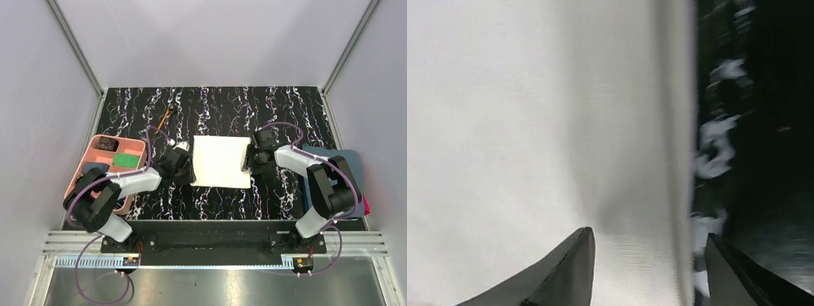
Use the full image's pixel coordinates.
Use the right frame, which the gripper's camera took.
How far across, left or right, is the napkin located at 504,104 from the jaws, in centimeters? left: 5.3
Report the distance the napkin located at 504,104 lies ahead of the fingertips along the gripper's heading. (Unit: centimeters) 3.9
